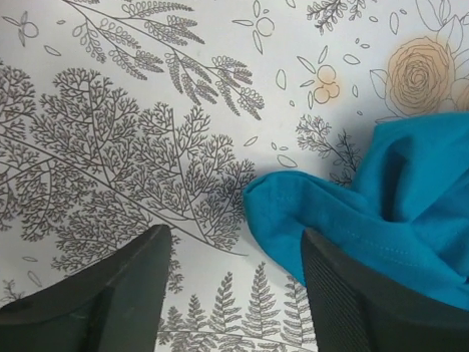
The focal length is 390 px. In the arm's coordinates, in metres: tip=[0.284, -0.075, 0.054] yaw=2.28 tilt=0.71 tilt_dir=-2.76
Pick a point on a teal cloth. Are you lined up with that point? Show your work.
Teal cloth: at (451, 208)
Going straight down, the gripper lands at: (210, 209)
Gap right in the picture ≈ 0.124 m
Gap up in the picture ≈ -0.002 m
Picture right, in the arm's axes = (cos(yaw), sin(yaw)) = (cos(2.28), sin(2.28)) = (-0.651, 0.759)
Picture up, in the arm's axes = (-sin(yaw), cos(yaw)) = (-0.759, -0.651)
Move = gap right × picture right + gap up × picture up = 0.124 × (-0.651, 0.759) + (-0.002) × (-0.759, -0.651) = (-0.079, 0.095) m
Goal = tip + move = (0.284, -0.075) + (-0.079, 0.095) = (0.205, 0.020) m
Distance to move = √((-0.079)² + 0.095²) = 0.124 m
Lined up (within 0.02 m)? 0.124 ≥ 0.02, so no
